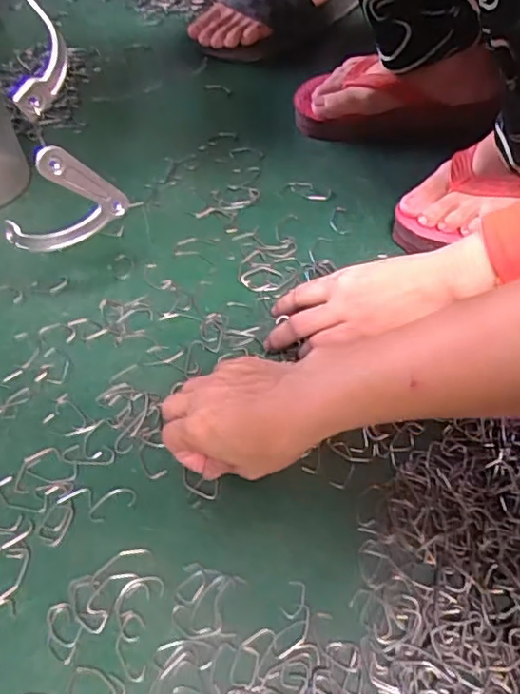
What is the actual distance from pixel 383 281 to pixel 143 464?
214mm

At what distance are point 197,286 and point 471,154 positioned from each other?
0.914 feet

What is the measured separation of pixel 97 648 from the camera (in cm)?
35.9

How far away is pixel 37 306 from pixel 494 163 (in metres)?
0.416

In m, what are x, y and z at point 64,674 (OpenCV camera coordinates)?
(-0.110, 0.185, 0.352)

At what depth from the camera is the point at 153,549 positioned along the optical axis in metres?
0.393

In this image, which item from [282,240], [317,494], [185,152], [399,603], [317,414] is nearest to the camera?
[317,414]

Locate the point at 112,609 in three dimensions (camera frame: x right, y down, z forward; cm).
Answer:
(-8.8, 15.7, 37.1)

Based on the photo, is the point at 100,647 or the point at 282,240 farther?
the point at 282,240

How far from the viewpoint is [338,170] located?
621 millimetres

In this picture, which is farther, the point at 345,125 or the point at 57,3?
the point at 57,3

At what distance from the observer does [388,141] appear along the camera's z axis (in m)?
0.653

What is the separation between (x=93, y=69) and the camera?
72.4 centimetres

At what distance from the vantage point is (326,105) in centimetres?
62.7

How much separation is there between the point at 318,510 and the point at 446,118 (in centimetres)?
45.4

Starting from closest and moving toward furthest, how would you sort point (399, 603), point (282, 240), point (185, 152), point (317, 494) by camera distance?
point (399, 603) → point (317, 494) → point (282, 240) → point (185, 152)

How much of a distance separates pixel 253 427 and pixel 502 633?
0.188 m

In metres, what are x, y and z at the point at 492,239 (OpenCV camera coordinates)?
(0.154, -0.071, 0.388)

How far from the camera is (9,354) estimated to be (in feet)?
1.611

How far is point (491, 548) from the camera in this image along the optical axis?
37.5 centimetres

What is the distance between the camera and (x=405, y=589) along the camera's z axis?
369 millimetres

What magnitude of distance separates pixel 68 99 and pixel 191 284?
1.079 feet

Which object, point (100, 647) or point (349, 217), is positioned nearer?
point (100, 647)
